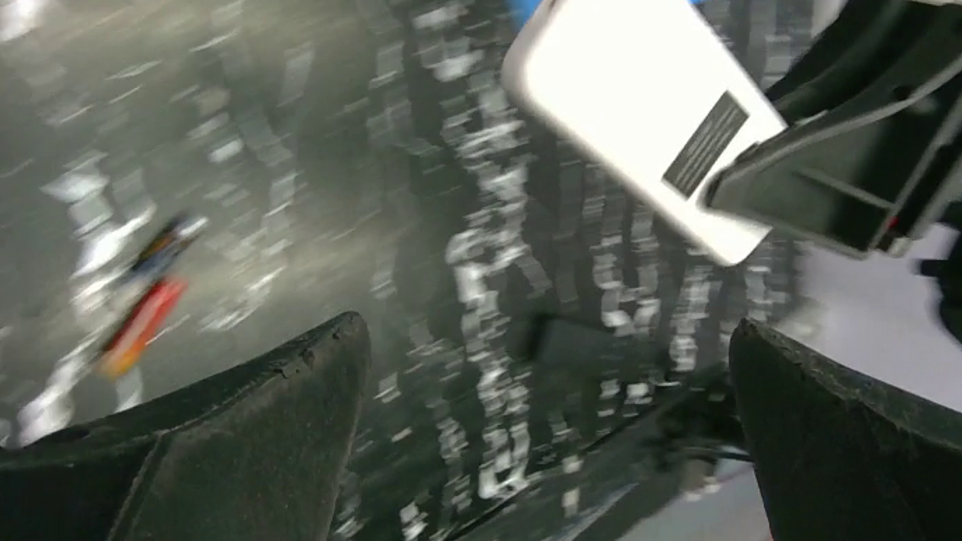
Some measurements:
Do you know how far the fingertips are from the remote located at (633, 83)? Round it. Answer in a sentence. It's 8 centimetres.
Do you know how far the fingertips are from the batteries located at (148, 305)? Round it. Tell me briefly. About 21 centimetres from the batteries located at (148, 305).
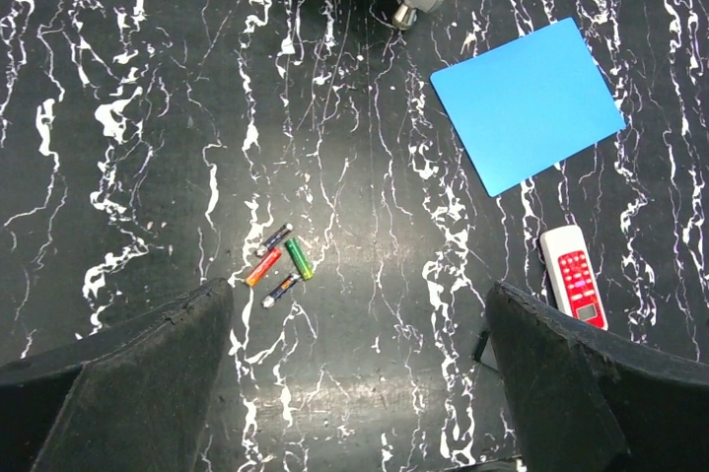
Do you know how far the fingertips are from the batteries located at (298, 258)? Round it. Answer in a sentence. It's 27 centimetres.
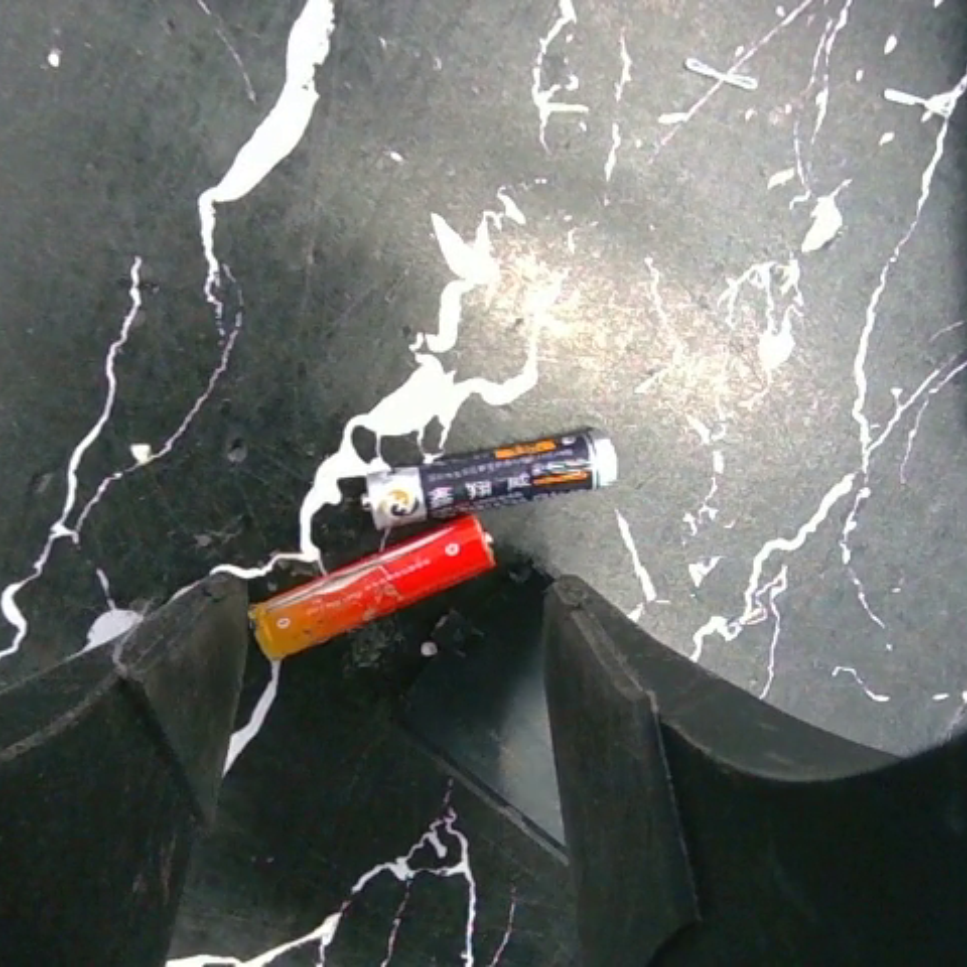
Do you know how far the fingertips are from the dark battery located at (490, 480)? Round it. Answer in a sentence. It's 3 centimetres.
